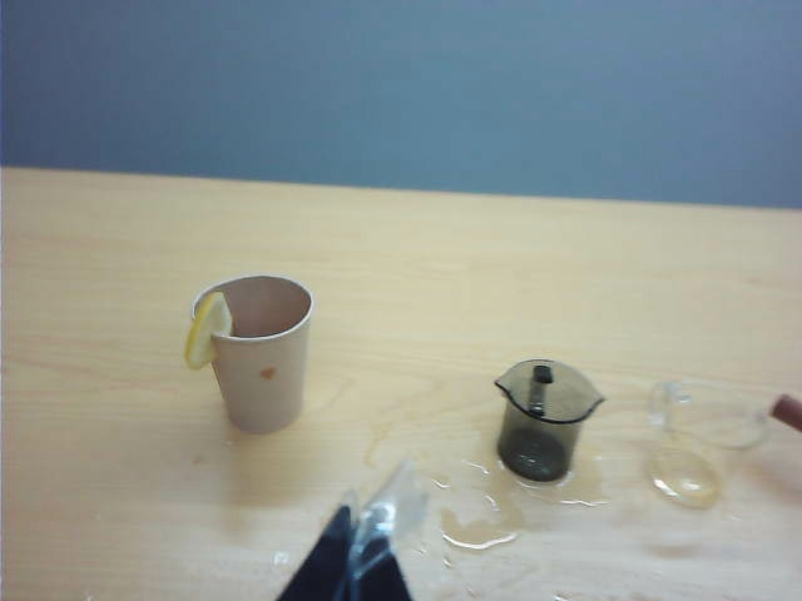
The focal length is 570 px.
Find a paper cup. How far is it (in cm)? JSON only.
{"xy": [266, 363], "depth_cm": 35.8}
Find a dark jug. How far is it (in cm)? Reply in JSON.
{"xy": [545, 420], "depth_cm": 34.5}
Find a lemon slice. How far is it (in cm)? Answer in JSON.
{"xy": [207, 328], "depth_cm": 33.0}
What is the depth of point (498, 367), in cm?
47.4
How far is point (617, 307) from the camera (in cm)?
55.9
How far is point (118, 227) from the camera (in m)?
0.631
